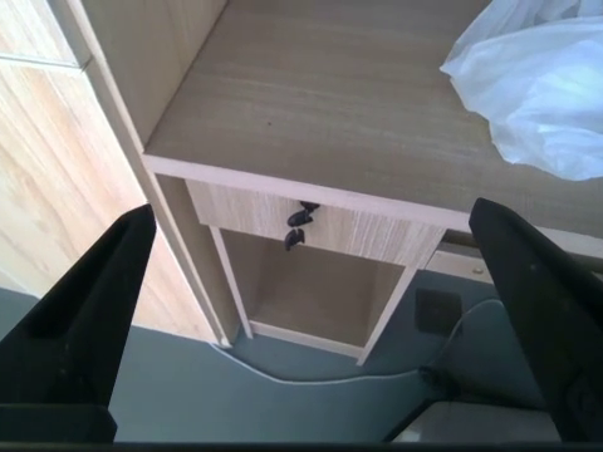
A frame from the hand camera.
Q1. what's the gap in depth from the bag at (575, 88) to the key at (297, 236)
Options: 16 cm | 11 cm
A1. 11 cm

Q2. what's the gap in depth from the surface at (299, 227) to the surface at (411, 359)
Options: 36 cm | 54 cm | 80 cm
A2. 54 cm

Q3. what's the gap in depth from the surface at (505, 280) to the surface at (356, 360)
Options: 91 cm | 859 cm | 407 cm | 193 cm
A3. 91 cm

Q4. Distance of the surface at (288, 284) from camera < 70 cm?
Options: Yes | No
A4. No

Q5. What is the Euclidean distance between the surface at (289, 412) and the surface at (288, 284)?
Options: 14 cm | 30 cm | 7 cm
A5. 30 cm

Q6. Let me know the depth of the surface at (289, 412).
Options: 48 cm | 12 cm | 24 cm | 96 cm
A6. 96 cm

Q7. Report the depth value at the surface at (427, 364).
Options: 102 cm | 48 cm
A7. 102 cm

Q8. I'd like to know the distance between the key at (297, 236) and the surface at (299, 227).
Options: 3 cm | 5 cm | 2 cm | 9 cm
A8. 3 cm

